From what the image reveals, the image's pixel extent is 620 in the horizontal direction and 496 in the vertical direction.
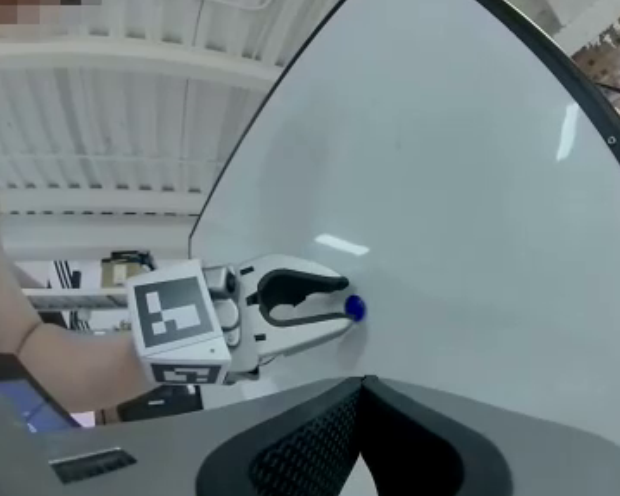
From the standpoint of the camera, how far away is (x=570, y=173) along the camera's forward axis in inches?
5.06

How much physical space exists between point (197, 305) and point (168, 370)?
53 mm

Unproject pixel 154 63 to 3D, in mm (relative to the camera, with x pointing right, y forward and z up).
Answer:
(-1050, 1403, 1160)

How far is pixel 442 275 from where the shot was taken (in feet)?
0.715

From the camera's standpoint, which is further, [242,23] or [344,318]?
[242,23]

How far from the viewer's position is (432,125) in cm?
23.3

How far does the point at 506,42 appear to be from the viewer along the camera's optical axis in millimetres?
163

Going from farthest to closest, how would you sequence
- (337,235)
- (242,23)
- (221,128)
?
1. (221,128)
2. (242,23)
3. (337,235)

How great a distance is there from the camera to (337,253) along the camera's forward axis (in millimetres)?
343

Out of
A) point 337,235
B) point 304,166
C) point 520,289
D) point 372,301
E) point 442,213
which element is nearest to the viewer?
point 520,289

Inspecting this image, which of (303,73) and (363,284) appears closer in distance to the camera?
(363,284)

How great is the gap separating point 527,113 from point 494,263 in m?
0.133

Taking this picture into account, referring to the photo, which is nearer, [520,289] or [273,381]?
[520,289]

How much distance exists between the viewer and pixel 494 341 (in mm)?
173

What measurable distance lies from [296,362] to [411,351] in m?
0.228

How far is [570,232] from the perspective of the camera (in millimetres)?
129

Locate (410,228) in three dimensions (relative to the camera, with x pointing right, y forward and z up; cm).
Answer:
(10.1, 25.1, 2.0)

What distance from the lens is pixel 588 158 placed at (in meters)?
0.117

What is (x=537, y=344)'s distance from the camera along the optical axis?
5.65 inches

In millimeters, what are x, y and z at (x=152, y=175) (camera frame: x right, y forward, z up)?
(-1712, 2653, 760)

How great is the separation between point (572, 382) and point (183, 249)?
368.7 centimetres

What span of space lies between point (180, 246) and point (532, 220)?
3.658 m

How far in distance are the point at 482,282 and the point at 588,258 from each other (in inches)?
3.37
